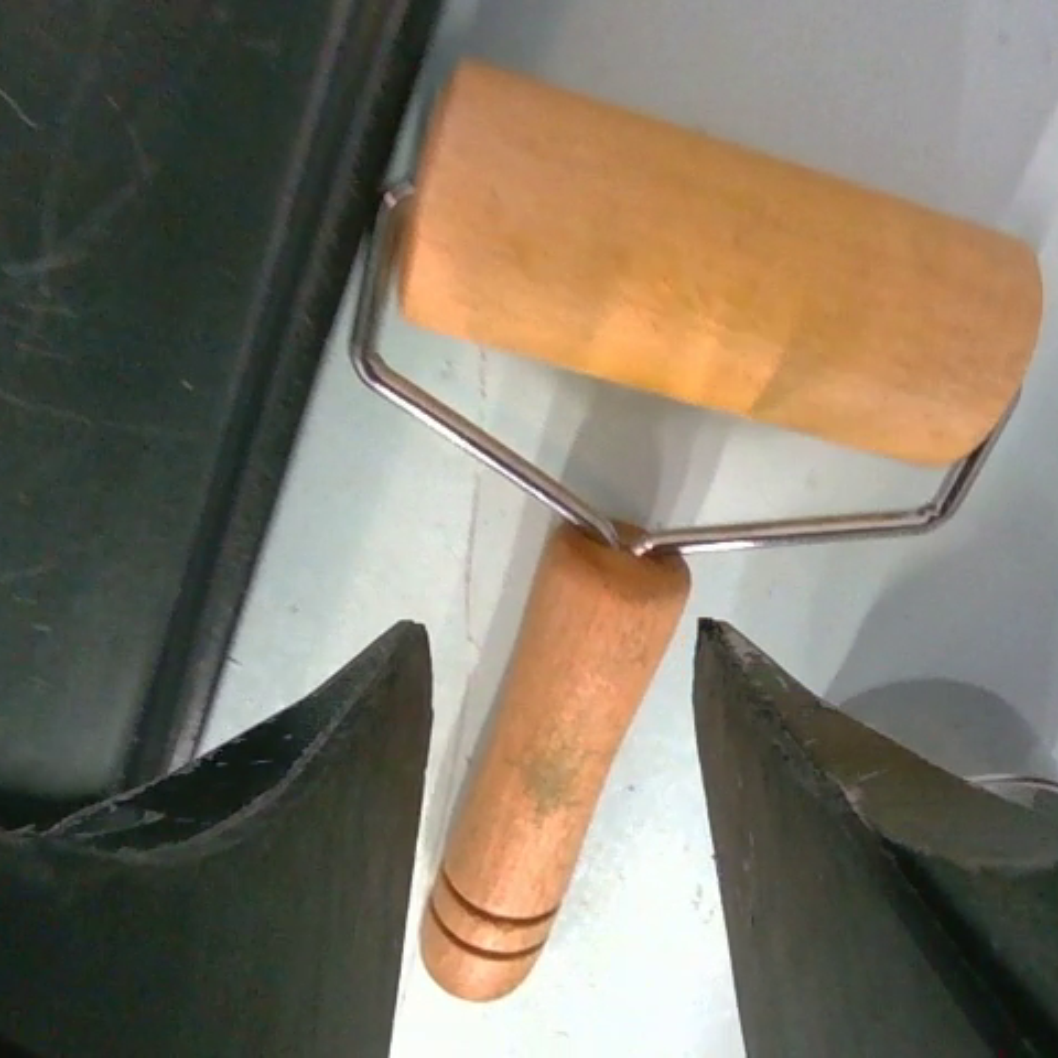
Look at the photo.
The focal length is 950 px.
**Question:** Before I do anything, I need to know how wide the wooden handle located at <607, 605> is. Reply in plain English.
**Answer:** Looks like 0.025 m.

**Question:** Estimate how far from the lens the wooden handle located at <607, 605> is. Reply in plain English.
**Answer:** 0.171 m.

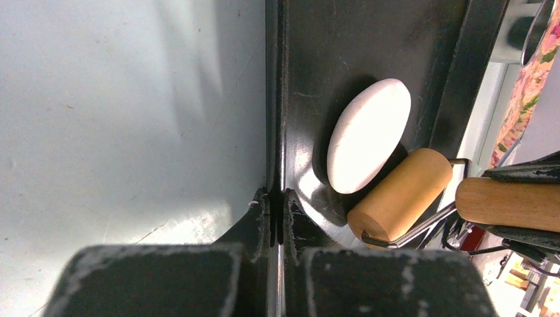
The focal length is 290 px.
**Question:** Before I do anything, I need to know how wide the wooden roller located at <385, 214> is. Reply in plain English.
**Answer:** Looks like 0.037 m.

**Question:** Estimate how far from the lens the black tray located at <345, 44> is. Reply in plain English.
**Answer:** 0.152 m.

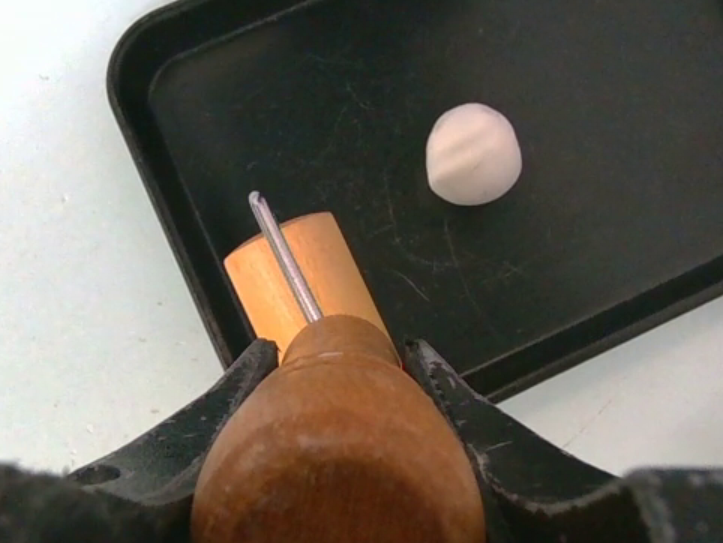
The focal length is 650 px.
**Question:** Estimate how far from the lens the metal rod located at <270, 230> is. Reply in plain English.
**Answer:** 0.191 m.

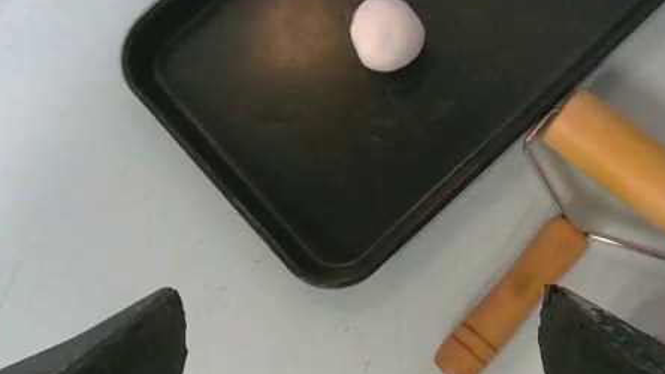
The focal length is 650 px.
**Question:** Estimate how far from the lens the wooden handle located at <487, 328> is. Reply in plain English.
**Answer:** 0.376 m.

